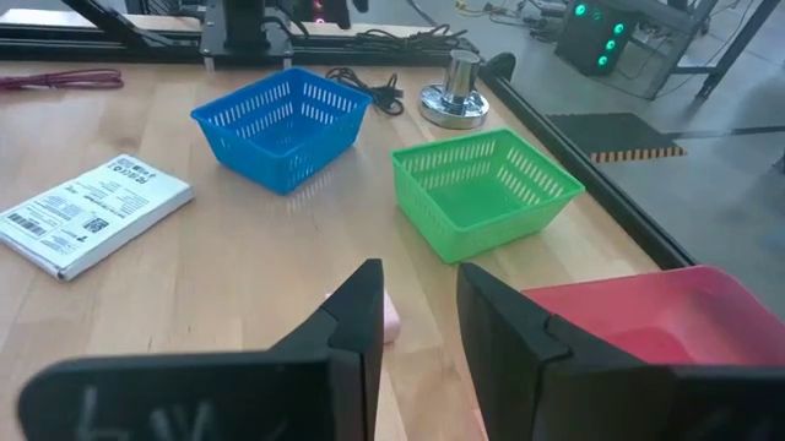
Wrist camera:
If the pink bin at (680, 316) stays put, does the blue basket at (282, 126) need a nudge closer to the camera or farther from the camera to meet it? Closer.
Which direction, right or left, would a robot push the pink bin at (680, 316) to get it to the blue basket at (282, 126)? Left.
Is the blue basket at (282, 126) too wide to fit between gripper fingers opened all the way to 0.3 metres? Answer yes or no. No.
In the image, should the blue basket at (282, 126) move up or down to reach the pink bin at (680, 316)? Down.
